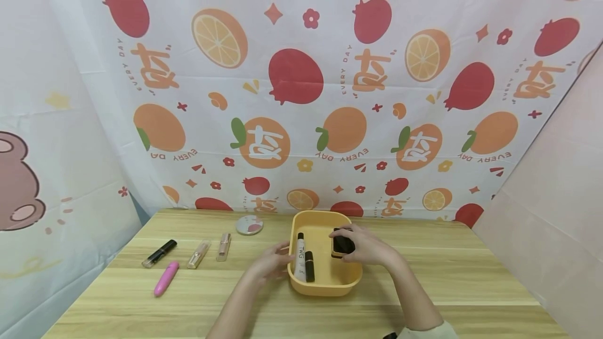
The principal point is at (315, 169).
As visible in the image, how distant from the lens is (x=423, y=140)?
1.969 ft

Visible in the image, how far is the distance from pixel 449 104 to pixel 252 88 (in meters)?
0.467

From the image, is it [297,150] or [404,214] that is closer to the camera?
[297,150]

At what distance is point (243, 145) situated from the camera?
0.549 meters

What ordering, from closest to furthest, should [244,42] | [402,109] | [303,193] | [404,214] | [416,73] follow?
[244,42], [416,73], [402,109], [303,193], [404,214]

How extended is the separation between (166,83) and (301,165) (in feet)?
1.157

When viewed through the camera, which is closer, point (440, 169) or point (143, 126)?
point (143, 126)

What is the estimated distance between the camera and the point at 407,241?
65.8cm

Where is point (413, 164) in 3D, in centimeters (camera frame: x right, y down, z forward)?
(28.4, -1.5, 64.4)

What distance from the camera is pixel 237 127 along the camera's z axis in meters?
0.518

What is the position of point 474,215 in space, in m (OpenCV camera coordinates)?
(0.530, 0.172, 0.740)

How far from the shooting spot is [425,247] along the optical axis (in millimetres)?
643

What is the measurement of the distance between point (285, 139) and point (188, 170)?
27.7 centimetres

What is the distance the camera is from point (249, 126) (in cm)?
52.2

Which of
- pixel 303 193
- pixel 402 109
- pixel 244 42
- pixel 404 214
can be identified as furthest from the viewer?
pixel 404 214

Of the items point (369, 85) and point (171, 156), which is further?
point (171, 156)

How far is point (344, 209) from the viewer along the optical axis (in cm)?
72.0

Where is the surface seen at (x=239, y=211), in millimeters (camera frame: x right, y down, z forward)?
(-238, 150, 697)

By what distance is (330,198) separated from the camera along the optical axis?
0.679 meters

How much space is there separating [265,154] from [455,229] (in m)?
0.671

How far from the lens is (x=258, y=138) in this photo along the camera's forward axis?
1.777 ft

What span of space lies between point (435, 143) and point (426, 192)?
0.631 feet

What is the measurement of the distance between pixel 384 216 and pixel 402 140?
320mm
